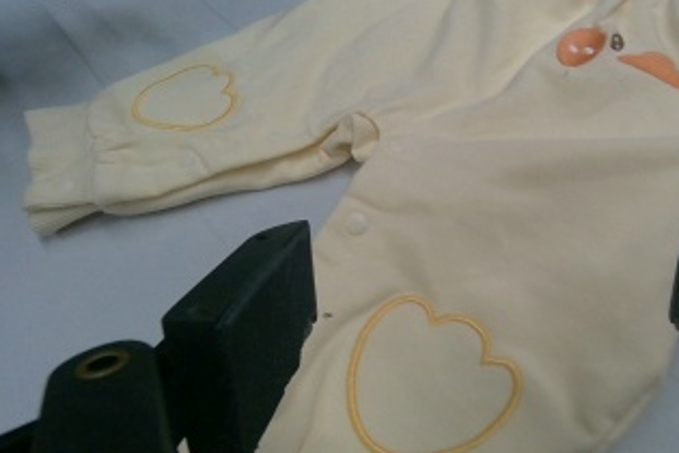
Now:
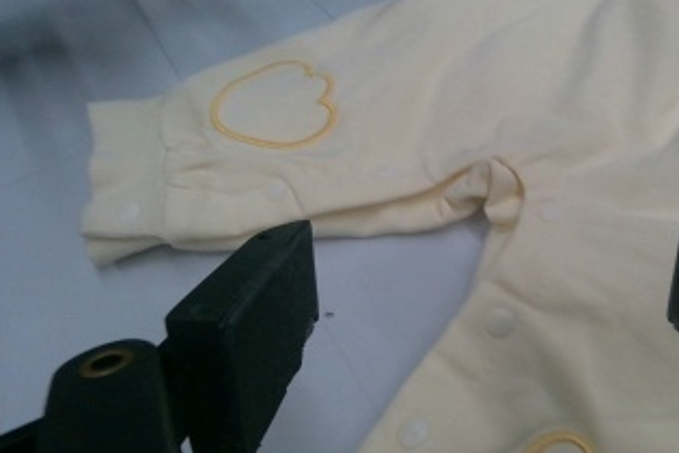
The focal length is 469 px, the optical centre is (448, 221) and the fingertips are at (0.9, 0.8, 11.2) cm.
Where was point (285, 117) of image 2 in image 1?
[195, 106]
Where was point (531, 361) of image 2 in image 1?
[381, 249]
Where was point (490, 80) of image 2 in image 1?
[363, 61]
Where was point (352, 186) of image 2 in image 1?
[248, 149]
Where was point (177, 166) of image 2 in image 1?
[103, 148]
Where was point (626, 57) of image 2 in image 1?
[471, 32]
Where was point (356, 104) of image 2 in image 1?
[253, 90]
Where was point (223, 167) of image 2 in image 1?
[142, 145]
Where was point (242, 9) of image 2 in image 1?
[161, 31]
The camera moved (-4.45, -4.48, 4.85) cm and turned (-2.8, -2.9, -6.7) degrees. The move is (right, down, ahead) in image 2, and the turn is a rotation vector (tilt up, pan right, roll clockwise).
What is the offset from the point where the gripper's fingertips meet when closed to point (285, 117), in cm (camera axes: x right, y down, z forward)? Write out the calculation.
Match in image 1: (195, 106)
Lens distortion: small
With the camera's turn undone = (195, 106) rotated by (2.8, 2.9, 6.7) degrees = (238, 57)
Shift in y = 57 - 117 = -60 px
Pixels from centre = 57 - 221 = -164 px
Depth = (focal length · move down - pixels from centre · move ahead) / shift = (469 · (-4.48) - (-164) · 4.85) / (-60) = (-2101.12 - (-795.4)) / (-60) = -1305.72 / (-60) = 21.8 cm
Right of the camera = (x - centre x) · depth / focal length = (285 - 448) · 21.8 / 469 = -7.6 cm
Down from the camera = (y - centre y) · depth / focal length = (117 - 221) · 21.8 / 469 = -4.8 cm
Offset = (right, down, depth) - fingertips = (-7.6, -4.8, 21.8) - (0.9, 0.8, 11.2) = (-8.5, -5.6, 10.6) cm
If I closed now, would that point be between the fingertips? no
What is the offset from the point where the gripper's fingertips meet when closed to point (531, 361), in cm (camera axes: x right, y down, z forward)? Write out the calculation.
Match in image 1: (381, 249)
Lens distortion: small
With the camera's turn undone = (381, 249) rotated by (2.8, 2.9, 6.7) degrees = (404, 219)
Shift in y = 219 - 361 = -142 px
Pixels from centre = 219 - 221 = -2 px
Depth = (focal length · move down - pixels from centre · move ahead) / shift = (469 · (-4.48) - (-2) · 4.85) / (-142) = (-2101.12 - (-9.7)) / (-142) = -2091.42 / (-142) = 14.7 cm
Right of the camera = (x - centre x) · depth / focal length = (531 - 448) · 14.7 / 469 = 2.6 cm
Down from the camera = (y - centre y) · depth / focal length = (361 - 221) · 14.7 / 469 = 4.4 cm
Offset = (right, down, depth) - fingertips = (2.6, 4.4, 14.7) - (0.9, 0.8, 11.2) = (1.7, 3.6, 3.5) cm
If I closed now, would that point be between the fingertips? no
